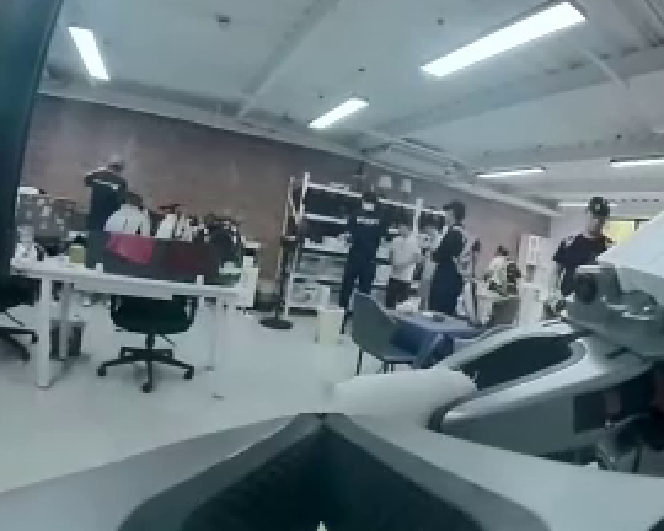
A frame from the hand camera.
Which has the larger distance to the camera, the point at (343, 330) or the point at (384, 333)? point at (343, 330)
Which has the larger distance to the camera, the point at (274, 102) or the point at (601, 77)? point at (274, 102)
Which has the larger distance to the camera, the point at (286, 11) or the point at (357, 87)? point at (357, 87)
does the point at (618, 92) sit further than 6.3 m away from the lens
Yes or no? no
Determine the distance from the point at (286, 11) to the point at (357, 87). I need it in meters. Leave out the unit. 1.49
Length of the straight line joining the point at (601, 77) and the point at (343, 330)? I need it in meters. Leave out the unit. 3.77
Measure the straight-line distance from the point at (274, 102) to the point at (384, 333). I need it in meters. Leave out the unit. 3.45
